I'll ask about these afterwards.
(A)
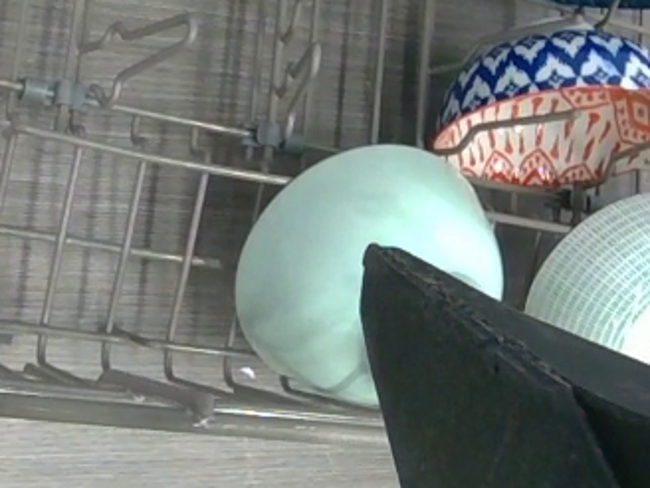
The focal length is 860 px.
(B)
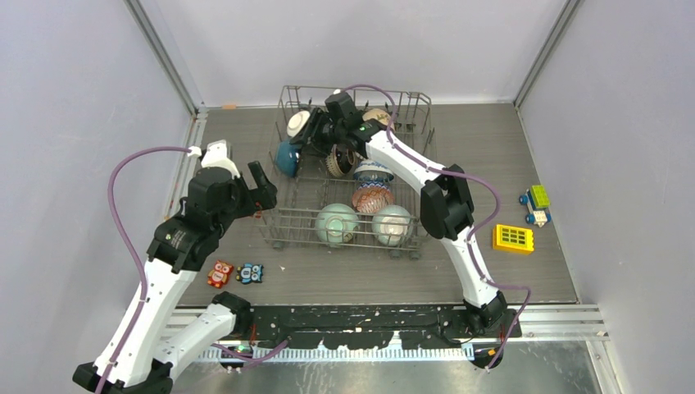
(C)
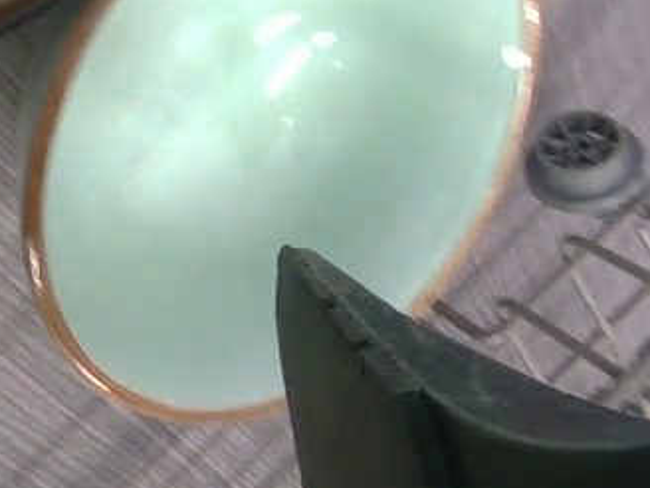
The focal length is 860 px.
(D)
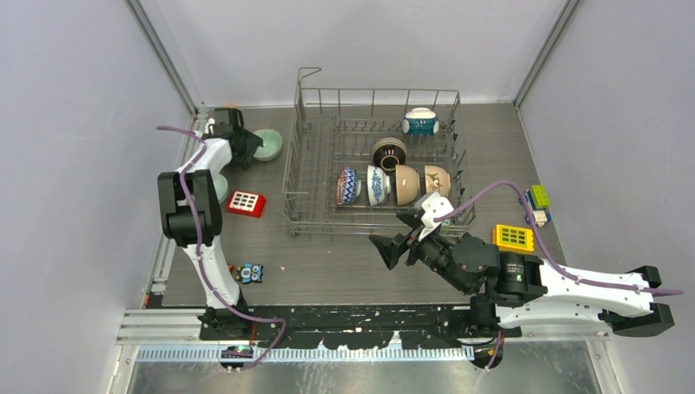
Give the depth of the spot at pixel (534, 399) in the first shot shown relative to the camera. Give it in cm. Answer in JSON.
{"estimate_cm": 9.5}
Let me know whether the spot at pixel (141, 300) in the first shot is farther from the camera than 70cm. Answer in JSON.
{"estimate": false}
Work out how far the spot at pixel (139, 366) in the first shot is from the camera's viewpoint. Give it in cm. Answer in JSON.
{"estimate_cm": 41.5}
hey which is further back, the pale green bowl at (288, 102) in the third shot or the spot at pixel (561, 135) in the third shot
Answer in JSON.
{"estimate": "spot at pixel (561, 135) in the third shot"}
